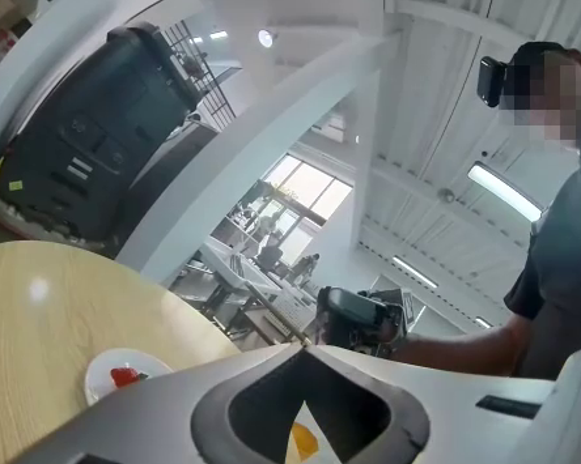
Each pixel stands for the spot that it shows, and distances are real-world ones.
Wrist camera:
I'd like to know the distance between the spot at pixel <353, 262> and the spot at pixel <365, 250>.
40.9 centimetres
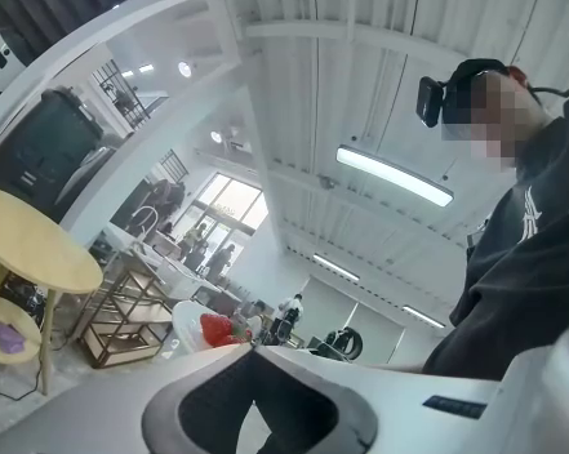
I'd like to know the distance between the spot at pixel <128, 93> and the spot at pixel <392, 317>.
993.3 centimetres
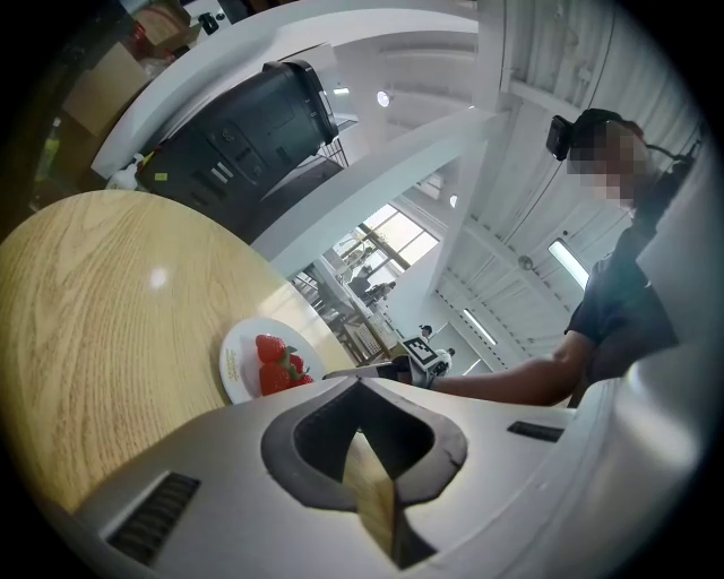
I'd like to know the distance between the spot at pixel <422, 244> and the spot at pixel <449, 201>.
160.6 centimetres
